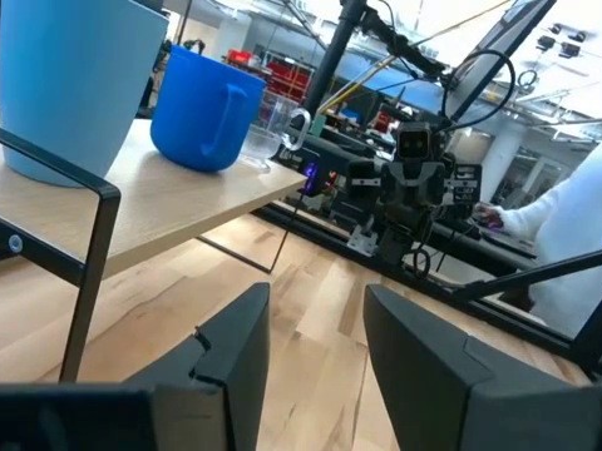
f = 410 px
Q: Please report the distance between the lens and the spot at (x=15, y=173).
A: 21.5 centimetres
Q: closer to camera: the spot at (x=379, y=267) or the spot at (x=143, y=187)?
A: the spot at (x=143, y=187)
Q: In this picture, how far from the camera is the spot at (x=565, y=55)?
A: 327.8 centimetres
